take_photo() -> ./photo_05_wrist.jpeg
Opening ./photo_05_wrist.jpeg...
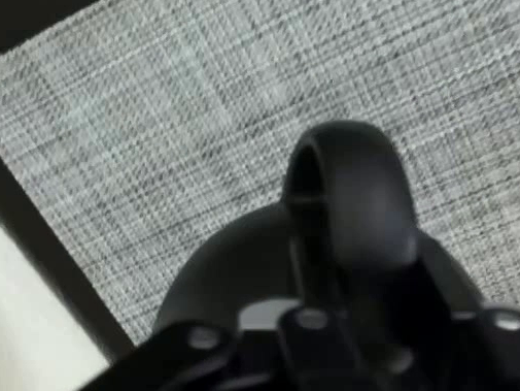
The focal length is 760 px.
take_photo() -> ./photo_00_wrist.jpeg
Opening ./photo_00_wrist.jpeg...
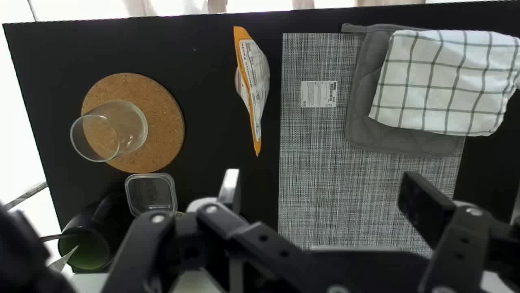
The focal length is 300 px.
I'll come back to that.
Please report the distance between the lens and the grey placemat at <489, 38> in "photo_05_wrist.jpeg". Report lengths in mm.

306

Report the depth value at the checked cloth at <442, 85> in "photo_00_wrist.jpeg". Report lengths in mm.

468

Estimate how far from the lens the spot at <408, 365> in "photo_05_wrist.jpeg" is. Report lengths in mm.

145

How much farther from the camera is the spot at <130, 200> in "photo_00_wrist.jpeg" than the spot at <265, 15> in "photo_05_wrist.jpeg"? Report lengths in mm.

244

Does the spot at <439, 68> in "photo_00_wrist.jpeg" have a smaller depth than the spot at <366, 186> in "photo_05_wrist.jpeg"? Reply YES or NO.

NO.

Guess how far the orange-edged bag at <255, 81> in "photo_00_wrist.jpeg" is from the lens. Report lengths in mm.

378

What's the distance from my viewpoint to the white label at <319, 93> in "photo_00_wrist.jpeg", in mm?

510

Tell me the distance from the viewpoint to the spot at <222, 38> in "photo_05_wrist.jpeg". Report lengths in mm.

308

